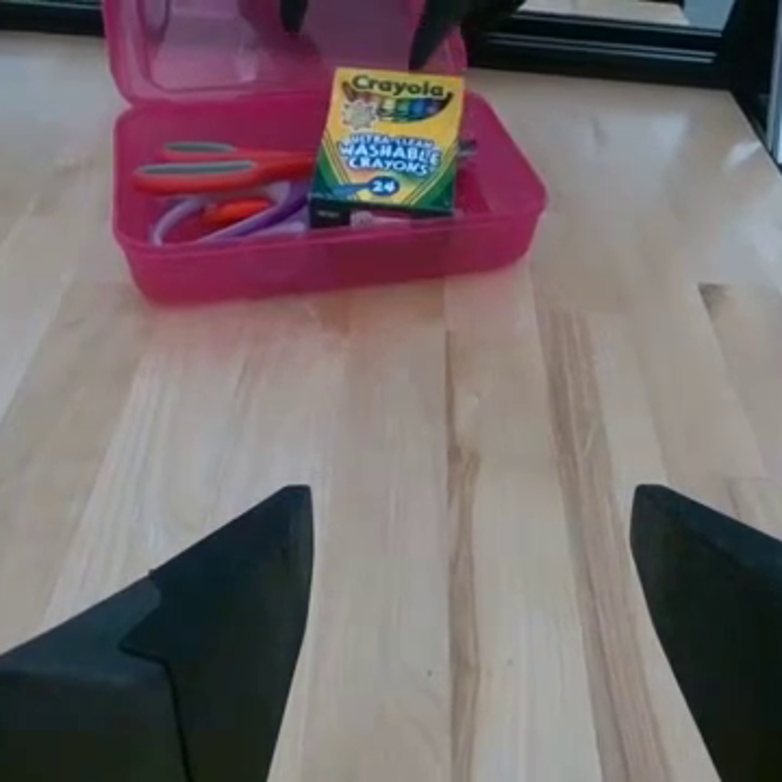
Which way should the camera pan to bring the pink case @ (222,79) to the middle of the frame: left or right?
=> left
If the camera pans right, will the pink case @ (222,79) drift toward the middle of the frame?
=> no
